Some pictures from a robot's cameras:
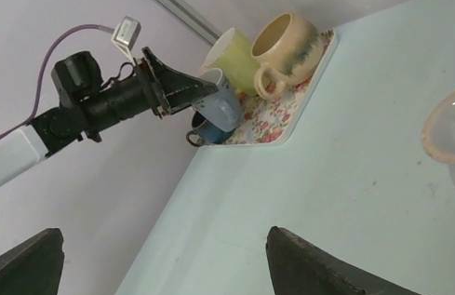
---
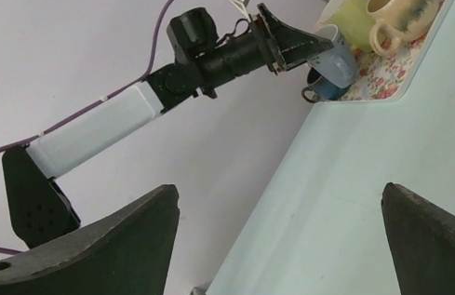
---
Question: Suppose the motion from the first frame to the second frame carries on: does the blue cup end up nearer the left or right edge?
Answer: right

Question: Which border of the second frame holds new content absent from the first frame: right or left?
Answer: left

